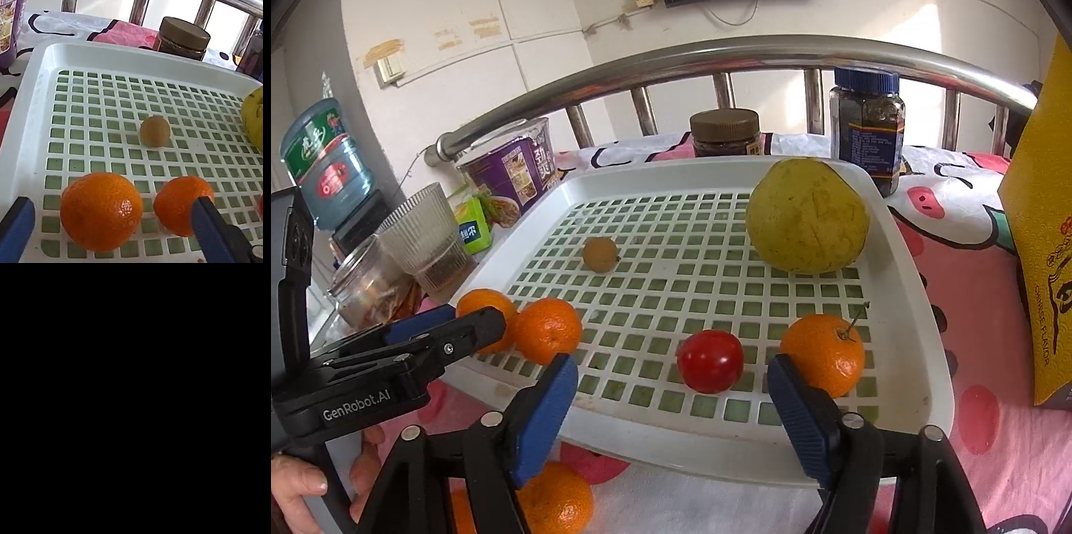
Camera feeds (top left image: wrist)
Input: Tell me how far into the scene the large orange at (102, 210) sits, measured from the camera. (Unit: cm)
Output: 11.4 cm
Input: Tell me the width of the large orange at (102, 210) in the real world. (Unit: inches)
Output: 1.7 in
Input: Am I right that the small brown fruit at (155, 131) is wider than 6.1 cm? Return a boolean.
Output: false
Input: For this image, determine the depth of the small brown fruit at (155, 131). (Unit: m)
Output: 0.196 m
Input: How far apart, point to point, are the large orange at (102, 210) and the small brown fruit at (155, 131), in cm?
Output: 9.8 cm
